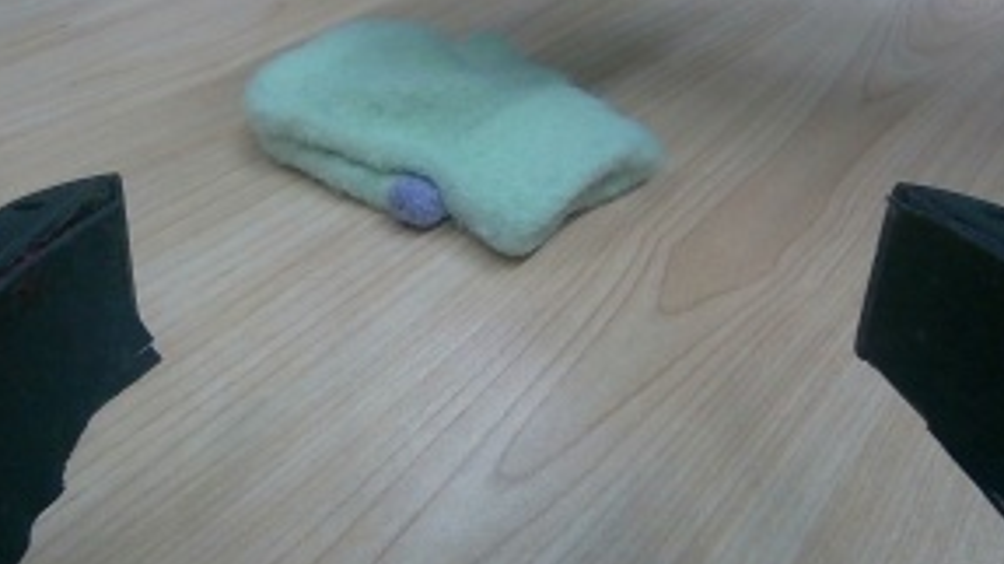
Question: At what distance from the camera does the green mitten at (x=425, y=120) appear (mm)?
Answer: 217

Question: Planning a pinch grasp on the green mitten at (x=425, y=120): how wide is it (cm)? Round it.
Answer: 10

